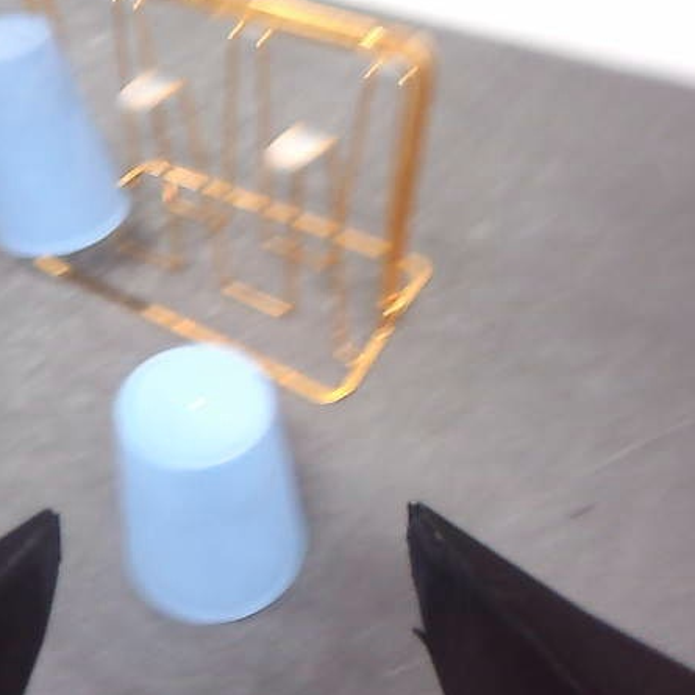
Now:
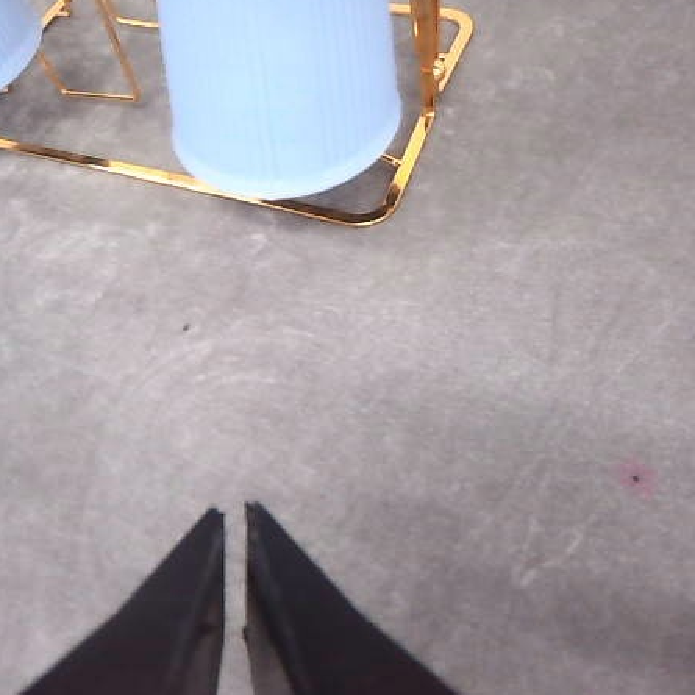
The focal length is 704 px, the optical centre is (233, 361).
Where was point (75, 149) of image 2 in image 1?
[125, 289]
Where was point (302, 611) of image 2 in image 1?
on the gripper
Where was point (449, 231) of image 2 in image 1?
[384, 419]
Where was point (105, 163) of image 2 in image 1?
[145, 306]
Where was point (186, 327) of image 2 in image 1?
hidden
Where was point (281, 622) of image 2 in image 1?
on the gripper
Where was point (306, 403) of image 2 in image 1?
hidden
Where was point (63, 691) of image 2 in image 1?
on the gripper
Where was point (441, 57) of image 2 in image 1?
[401, 292]
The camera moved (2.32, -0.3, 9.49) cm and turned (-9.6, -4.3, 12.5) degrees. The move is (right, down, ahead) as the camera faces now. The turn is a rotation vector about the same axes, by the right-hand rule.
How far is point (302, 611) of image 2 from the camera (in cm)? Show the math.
In image 1: it moves with the camera, so can't triangulate
Estimated depth ≈ 8.8 cm
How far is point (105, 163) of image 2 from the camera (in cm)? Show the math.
In image 1: (145, 306)
Lens distortion: small
Without the rotation = (145, 306) rotated by (9.6, 4.3, -12.5) degrees = (173, 202)
Parallax in x = 173 - 105 = 68 px
Pixels from centre = 173 - 233 = -60 px
Depth = (focal length * move right - pixels from centre * move ahead) / parallax = (704 * 2.32 - (-60) * 9.49) / 68 = (1633.28 - (-569.4)) / 68 = 2202.68 / 68 = 32.4 cm
